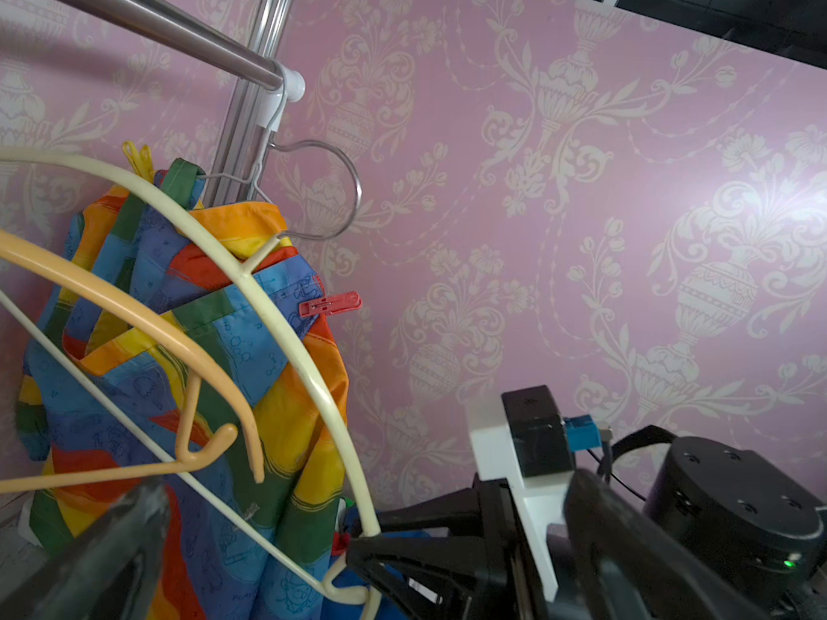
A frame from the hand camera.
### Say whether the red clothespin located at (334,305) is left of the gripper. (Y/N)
Y

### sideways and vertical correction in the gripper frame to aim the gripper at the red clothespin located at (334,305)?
Go 3.0 cm to the left and 11.0 cm down.

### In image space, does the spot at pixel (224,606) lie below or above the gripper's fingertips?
The spot at pixel (224,606) appears below the gripper's fingertips in the photo.

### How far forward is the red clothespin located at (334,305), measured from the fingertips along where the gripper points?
24.5 cm along the approach axis.

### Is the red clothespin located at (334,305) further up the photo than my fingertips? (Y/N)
Y.

